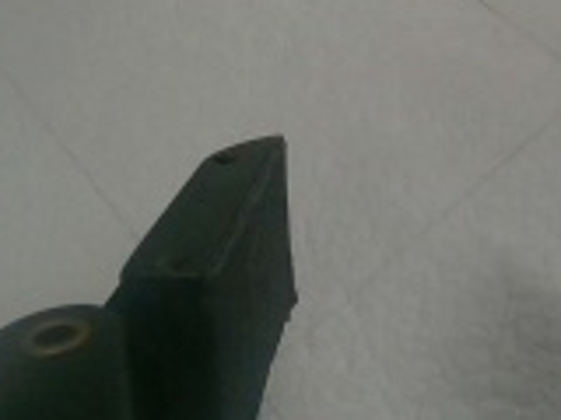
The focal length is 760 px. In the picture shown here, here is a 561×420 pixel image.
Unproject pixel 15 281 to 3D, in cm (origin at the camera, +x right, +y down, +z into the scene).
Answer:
(-5.0, 1.4, 16.1)

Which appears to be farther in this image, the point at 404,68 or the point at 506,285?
the point at 404,68

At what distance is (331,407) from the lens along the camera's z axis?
0.136 meters

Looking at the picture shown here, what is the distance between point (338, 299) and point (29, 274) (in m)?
0.062

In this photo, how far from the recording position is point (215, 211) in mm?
83

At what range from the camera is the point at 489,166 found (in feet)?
0.494

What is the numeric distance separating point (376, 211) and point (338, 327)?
0.080ft

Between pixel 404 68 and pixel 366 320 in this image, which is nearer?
pixel 366 320

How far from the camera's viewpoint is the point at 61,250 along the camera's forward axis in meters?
0.162

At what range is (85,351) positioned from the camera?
0.069m

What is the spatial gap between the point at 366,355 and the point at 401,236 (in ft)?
0.079

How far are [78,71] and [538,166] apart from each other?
10.7cm

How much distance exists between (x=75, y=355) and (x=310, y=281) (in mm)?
82

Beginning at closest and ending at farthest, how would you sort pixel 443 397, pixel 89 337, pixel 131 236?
pixel 89 337 < pixel 443 397 < pixel 131 236

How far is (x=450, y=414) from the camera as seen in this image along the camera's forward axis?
0.130m

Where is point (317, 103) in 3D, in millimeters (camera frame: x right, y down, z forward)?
(8, -23, 167)

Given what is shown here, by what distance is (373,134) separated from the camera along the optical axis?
0.524ft

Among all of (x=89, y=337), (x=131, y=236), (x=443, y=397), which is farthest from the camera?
(x=131, y=236)

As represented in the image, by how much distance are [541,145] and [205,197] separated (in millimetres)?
89

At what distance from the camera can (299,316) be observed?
0.145m

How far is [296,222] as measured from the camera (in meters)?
0.154

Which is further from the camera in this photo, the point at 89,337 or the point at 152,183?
the point at 152,183

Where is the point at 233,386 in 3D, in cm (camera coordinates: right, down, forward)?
(-0.4, 1.7, 7.9)
